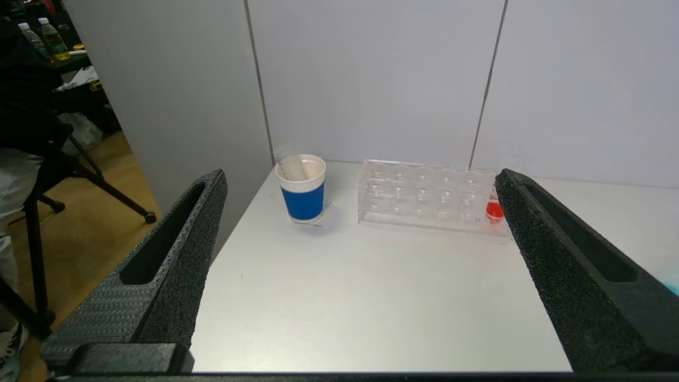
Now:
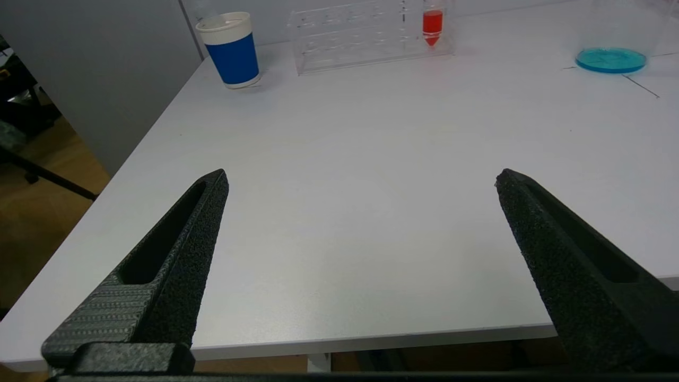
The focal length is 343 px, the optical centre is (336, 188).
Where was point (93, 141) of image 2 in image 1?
[160, 193]
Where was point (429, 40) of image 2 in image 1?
[492, 221]
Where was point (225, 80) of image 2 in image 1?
[291, 215]
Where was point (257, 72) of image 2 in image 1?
[320, 210]
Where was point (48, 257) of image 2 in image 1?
[95, 264]
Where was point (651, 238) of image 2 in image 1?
out of view
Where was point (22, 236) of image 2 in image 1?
[79, 236]
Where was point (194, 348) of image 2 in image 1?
out of view
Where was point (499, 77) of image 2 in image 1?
hidden
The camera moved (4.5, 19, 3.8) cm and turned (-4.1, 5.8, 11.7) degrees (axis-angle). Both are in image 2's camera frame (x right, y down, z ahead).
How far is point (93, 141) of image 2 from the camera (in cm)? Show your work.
In image 1: (160, 193)
Lens distortion: small
Without the rotation = (160, 193) rotated by (4.1, -5.8, -11.7) degrees = (117, 209)
Disparity in y = 209 - 141 = 68 px
Pixels from centre = 209 - 188 = 21 px
Depth = (focal length * move down - pixels from centre * move ahead) / disparity = (343 * 19 - 21 * 3.8) / 68 = (6517 - 79.8) / 68 = 6437.2 / 68 = 94.7 cm
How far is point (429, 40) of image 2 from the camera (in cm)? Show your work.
In image 1: (492, 221)
Lens distortion: small
Without the rotation = (492, 221) rotated by (4.1, -5.8, -11.7) degrees = (453, 168)
Disparity in y = 168 - 40 = 128 px
Pixels from centre = 168 - 188 = -20 px
Depth = (focal length * move down - pixels from centre * move ahead) / disparity = (343 * 19 - (-20) * 3.8) / 128 = (6517 - (-76)) / 128 = 6593 / 128 = 51.5 cm
